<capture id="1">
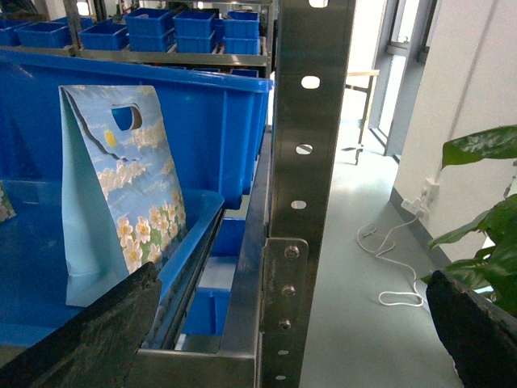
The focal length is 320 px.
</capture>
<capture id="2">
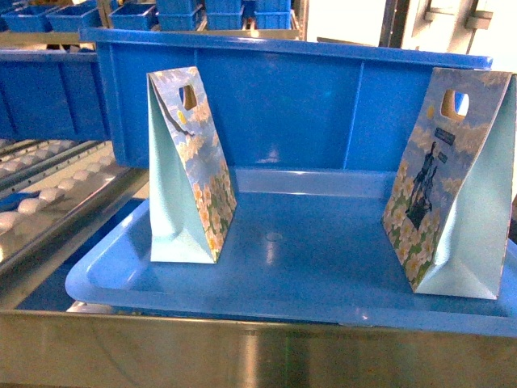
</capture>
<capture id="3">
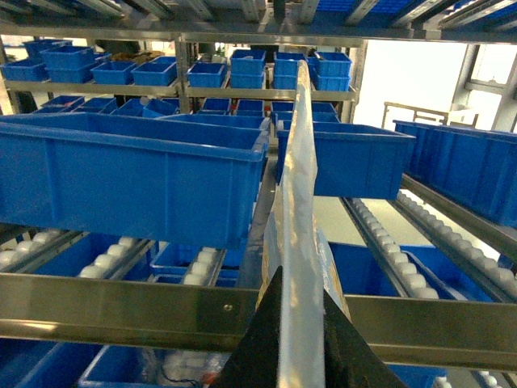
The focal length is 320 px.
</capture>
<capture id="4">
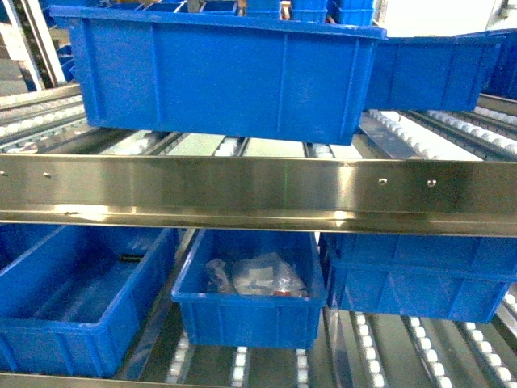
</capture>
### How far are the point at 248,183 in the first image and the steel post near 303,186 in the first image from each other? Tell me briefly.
Roughly 19.1 centimetres.

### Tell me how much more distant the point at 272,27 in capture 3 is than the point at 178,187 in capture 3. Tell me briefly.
Roughly 51.0 centimetres farther from the camera.

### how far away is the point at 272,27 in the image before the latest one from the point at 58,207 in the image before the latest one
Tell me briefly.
Roughly 81.7 centimetres.

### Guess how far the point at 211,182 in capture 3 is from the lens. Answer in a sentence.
It's 49.6 centimetres away.

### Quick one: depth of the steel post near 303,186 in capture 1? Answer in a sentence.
I'd say 26.2 centimetres.

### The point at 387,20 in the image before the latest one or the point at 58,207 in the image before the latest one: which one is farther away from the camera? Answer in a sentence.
I'd go with the point at 387,20 in the image before the latest one.

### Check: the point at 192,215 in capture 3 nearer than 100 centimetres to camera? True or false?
true

